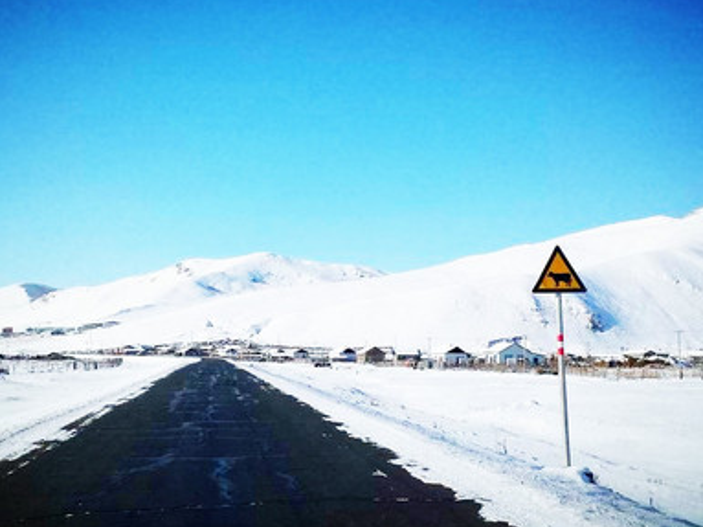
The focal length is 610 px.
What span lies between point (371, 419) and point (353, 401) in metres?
7.98

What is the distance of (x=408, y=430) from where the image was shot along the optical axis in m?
16.2

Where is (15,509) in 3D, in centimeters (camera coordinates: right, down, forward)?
(-428, 315, 767)

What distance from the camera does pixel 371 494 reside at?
327 inches

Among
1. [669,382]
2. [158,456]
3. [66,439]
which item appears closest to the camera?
[158,456]

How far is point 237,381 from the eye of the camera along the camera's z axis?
43.4m

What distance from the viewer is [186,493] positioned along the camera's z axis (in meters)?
8.61

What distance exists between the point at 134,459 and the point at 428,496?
6171 millimetres

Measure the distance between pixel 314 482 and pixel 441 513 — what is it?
2.64 metres

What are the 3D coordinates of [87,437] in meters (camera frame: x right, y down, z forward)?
(-6.45, 4.30, 14.75)

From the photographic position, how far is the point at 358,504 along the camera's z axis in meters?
7.77

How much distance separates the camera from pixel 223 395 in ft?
95.5

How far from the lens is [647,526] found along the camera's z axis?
639cm

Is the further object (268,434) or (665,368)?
(665,368)

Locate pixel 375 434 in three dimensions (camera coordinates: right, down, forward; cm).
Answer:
(61, 438, 1528)

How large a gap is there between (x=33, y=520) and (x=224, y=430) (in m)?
9.02

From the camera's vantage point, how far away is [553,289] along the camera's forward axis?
10017mm

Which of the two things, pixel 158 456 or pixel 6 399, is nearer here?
pixel 158 456

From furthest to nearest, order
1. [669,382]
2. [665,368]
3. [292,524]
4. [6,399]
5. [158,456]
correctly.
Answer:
[665,368], [669,382], [6,399], [158,456], [292,524]

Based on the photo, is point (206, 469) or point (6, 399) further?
point (6, 399)

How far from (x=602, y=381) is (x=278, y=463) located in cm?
4245

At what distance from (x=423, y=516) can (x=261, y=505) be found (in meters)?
2.12

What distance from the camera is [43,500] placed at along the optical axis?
26.9ft
